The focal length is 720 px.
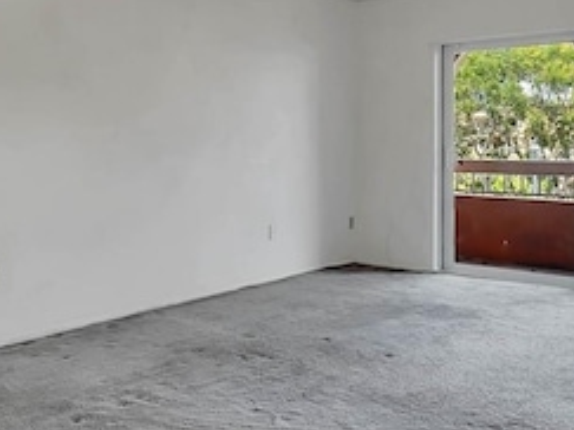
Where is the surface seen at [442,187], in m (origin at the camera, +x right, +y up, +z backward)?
(1.39, 0.26, -6.48)

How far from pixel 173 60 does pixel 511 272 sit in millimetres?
3269

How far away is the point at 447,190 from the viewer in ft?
21.2

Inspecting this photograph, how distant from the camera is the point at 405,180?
6553 millimetres

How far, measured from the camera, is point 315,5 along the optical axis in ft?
20.6

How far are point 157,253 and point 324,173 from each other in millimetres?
2059

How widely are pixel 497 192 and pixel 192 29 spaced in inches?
120

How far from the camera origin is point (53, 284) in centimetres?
433

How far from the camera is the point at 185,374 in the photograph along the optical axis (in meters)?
3.62

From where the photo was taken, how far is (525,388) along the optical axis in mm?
3449

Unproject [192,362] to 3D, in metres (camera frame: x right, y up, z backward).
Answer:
(-0.49, -0.75, -3.80)

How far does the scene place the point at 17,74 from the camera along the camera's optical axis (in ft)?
13.3

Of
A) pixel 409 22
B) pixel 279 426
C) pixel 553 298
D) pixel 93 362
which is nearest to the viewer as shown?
pixel 279 426

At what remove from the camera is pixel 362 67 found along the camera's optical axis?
266 inches

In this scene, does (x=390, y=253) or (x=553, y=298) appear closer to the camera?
(x=553, y=298)

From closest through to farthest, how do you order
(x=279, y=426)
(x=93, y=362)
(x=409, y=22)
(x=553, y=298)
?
(x=279, y=426) → (x=93, y=362) → (x=553, y=298) → (x=409, y=22)

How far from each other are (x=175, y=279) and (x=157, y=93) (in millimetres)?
1314

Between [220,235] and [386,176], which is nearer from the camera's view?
[220,235]

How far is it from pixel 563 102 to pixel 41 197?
4.07 metres

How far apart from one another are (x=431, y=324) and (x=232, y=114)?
7.06 feet

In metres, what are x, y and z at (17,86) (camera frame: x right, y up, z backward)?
(-1.54, 0.74, -4.05)

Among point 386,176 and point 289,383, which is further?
point 386,176

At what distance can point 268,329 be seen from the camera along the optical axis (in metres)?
4.47
